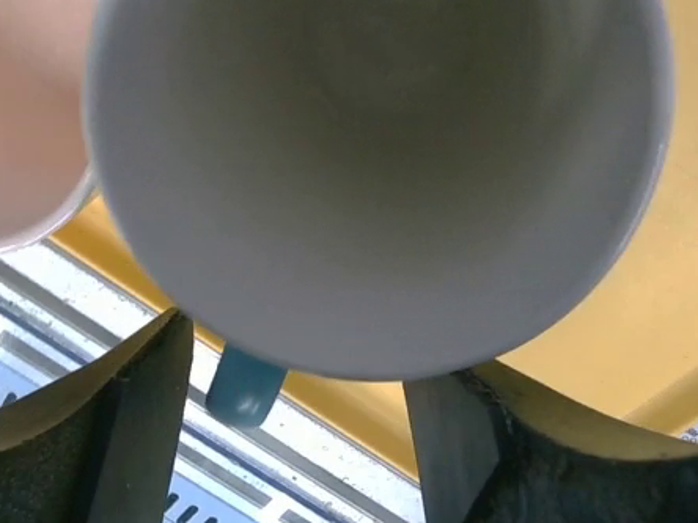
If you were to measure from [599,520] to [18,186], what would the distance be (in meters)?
0.13

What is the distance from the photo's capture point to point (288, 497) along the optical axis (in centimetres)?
27.7

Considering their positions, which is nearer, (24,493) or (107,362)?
(24,493)

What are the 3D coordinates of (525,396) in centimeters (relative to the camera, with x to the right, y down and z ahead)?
(2.6, 2.0, 9.3)

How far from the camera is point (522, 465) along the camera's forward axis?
2.83 inches

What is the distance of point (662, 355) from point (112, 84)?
201 mm

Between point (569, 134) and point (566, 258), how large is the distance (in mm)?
18

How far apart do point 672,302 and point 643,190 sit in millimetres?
142

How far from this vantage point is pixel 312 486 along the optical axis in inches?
10.71

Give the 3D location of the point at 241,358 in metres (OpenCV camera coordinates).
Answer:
(-0.020, 0.018, 0.116)

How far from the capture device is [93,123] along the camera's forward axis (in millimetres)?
82

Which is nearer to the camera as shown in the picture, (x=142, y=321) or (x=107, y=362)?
(x=107, y=362)

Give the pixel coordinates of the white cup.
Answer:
(370, 98)

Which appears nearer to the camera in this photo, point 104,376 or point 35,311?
point 104,376

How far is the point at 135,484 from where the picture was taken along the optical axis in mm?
99

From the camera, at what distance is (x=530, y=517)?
0.07 m

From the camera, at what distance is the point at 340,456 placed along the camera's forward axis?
26.1cm

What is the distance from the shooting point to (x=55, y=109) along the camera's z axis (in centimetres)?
15.7
